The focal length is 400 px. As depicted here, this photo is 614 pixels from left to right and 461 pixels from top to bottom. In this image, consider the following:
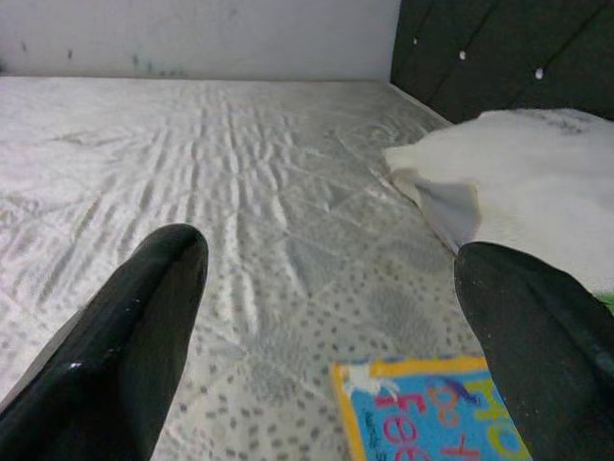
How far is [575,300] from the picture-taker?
70 millimetres

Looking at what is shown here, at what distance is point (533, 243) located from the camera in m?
0.408

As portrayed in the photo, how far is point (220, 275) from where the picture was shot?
0.486m

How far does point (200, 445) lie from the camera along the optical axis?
311 millimetres

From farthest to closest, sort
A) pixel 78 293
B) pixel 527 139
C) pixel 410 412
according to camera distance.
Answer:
pixel 527 139 → pixel 78 293 → pixel 410 412

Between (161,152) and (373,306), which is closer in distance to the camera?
(373,306)

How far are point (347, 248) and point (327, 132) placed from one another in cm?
47.2

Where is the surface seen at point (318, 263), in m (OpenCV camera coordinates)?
(0.014, 0.043, 0.520)

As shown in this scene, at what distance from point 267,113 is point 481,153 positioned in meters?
0.653

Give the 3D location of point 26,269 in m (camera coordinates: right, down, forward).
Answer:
(-0.335, 0.046, 0.473)

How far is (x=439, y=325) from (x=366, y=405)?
0.145 meters

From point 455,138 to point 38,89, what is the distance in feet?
3.703

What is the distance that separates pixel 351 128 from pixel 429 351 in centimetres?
69.0

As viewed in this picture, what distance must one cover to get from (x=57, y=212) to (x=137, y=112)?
1.633 ft

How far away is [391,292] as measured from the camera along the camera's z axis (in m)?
0.483

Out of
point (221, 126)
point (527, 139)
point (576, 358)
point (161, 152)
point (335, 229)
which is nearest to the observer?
point (576, 358)

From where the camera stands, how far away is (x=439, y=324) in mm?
445

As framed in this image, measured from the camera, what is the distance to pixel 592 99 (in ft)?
2.192

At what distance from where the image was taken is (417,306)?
0.467m

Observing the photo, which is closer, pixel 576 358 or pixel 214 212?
pixel 576 358

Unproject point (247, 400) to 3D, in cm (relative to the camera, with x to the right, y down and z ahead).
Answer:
(-5.2, 14.8, 34.7)

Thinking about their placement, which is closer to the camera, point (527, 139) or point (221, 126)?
point (527, 139)

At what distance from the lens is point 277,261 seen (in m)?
0.518
